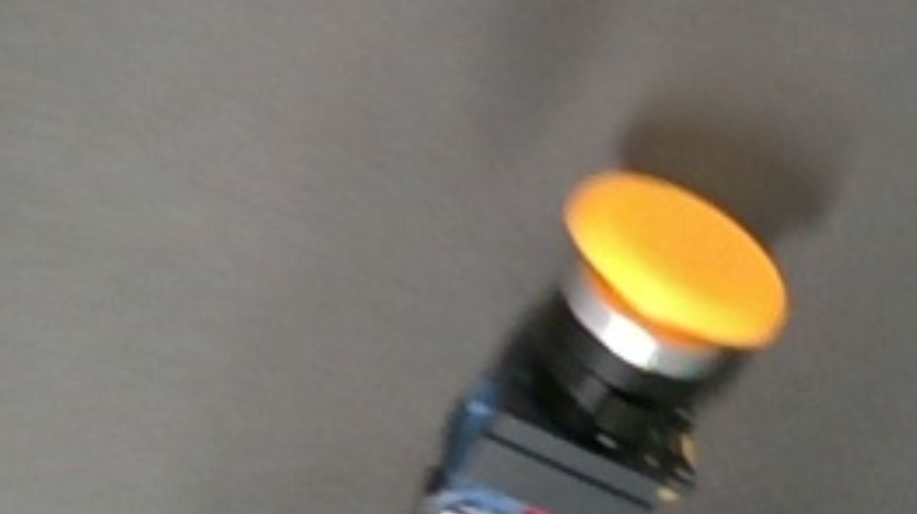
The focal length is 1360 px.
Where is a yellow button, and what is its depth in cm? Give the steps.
Position in the image: (698, 277)
Opposite edges: (582, 187), (771, 338)
Apparent span = sqrt((771 - 582)**2 + (338 - 187)**2) = 242 px
Actual span ~ 4.0 cm
Distance from the camera = focal length * actual span / apparent span = 1360 * 4.0 / 242 = 22.5 cm
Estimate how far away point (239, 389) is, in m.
0.267
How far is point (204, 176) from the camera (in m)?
0.249
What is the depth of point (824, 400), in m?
0.258
